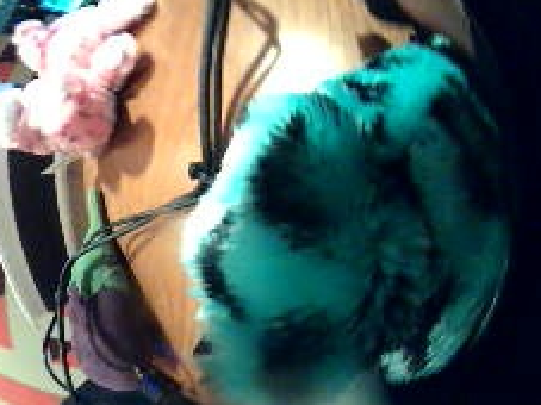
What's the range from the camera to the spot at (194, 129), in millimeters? Its depth is about 99mm.
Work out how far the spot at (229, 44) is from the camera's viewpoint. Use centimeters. Its depth is about 8.0cm.
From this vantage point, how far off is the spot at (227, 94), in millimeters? Maybe 89mm.
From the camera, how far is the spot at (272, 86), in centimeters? Its depth is about 8.3cm.
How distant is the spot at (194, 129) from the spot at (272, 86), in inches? About 2.0in apart.
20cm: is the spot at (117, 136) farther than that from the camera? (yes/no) no
